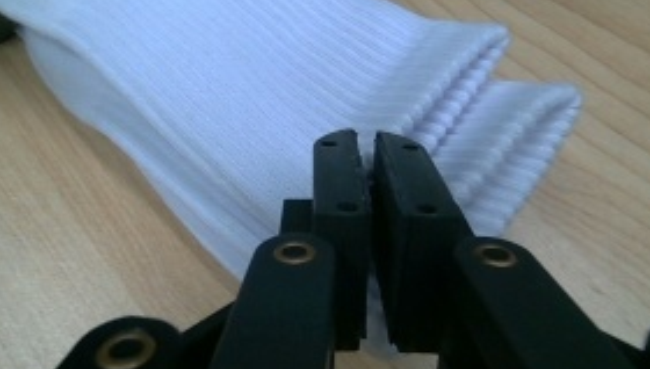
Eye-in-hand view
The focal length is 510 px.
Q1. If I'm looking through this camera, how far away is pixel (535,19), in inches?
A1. 6.5 inches

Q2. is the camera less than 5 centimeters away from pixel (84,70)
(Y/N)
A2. N

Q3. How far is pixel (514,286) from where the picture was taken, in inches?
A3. 2.5 inches

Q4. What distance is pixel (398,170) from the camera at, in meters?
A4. 0.086 meters

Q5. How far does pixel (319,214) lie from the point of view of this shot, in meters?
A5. 0.074 meters

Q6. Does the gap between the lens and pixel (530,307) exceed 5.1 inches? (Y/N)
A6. N

